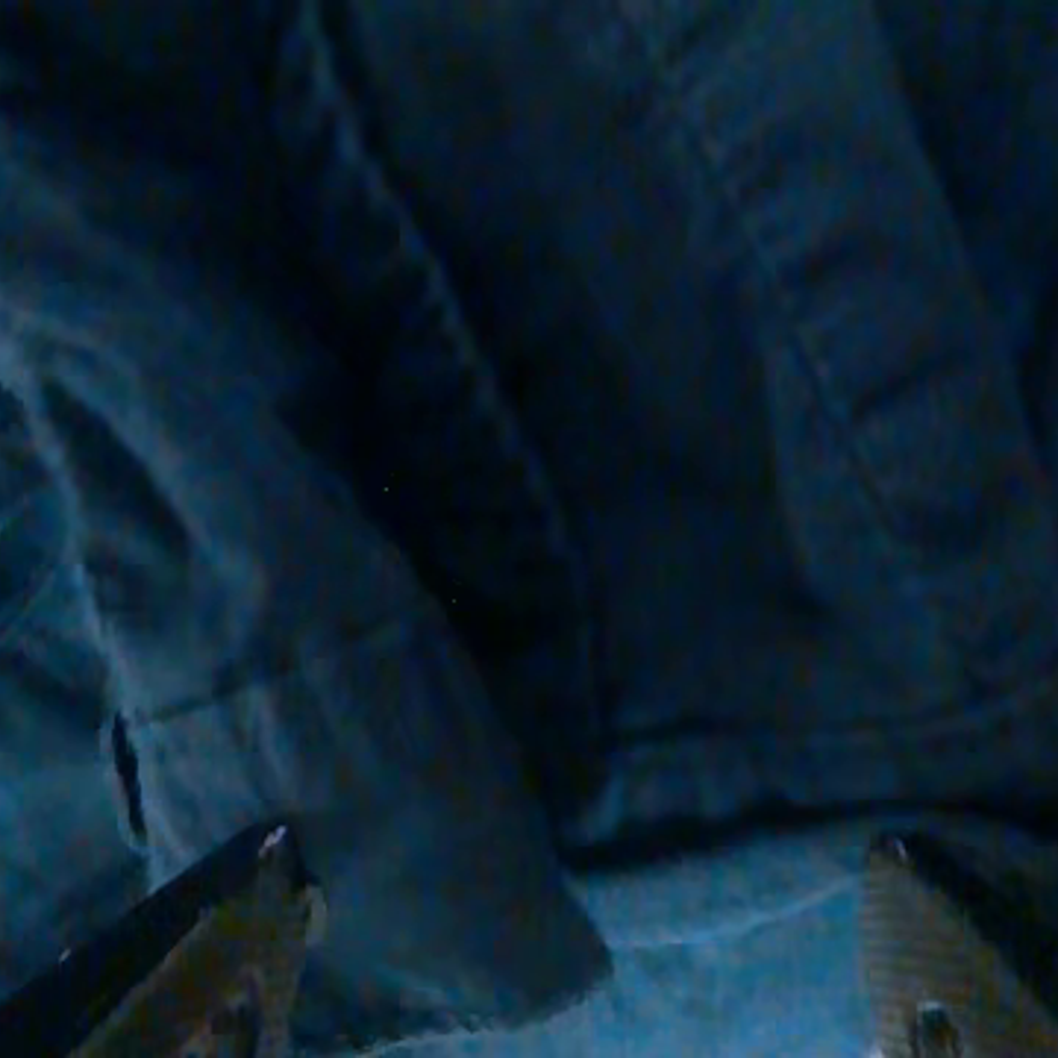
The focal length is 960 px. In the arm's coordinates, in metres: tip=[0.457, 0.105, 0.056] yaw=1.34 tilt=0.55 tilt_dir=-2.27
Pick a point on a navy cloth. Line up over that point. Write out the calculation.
Navy cloth: at (401, 424)
Going straight down, the gripper lands at: (693, 762)
Gap right in the image ≈ -0.045 m
Gap up in the image ≈ 0.041 m
Image right, in the arm's axes = (cos(yaw), sin(yaw)) = (cos(1.34), sin(1.34)) = (0.229, 0.973)
Image up, in the arm's axes = (-sin(yaw), cos(yaw)) = (-0.973, 0.229)
Move = gap right * image right + gap up * image up = -0.045 * (0.229, 0.973) + 0.041 * (-0.973, 0.229) = (-0.050, -0.034) m
New position = tip + move = (0.457, 0.105) + (-0.050, -0.034) = (0.407, 0.071) m
Distance to move = sqrt((-0.050)^2 + (-0.034)^2) = 0.060 m
Lined up before the move (within 0.02 m)? 0.060 >= 0.02, so no
